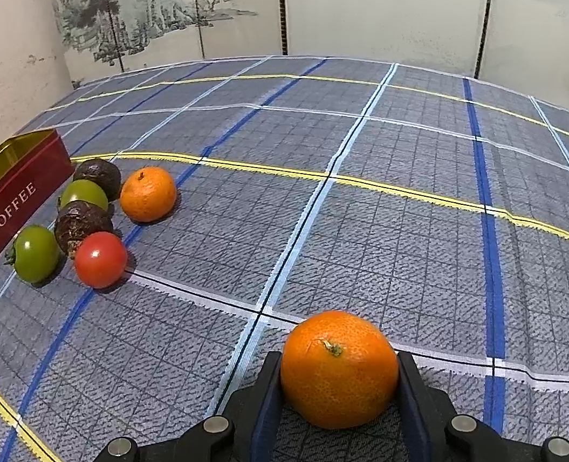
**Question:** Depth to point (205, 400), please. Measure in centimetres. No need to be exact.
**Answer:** That's 12 cm.

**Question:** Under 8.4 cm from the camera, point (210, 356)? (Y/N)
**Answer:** N.

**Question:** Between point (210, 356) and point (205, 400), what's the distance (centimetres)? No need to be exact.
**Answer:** approx 2 cm

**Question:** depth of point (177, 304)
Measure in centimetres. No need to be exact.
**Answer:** Roughly 15 cm from the viewpoint.

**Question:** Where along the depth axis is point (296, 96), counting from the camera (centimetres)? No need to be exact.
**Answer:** It's about 34 cm away.

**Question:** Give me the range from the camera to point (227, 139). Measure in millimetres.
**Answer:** It's roughly 275 mm from the lens.

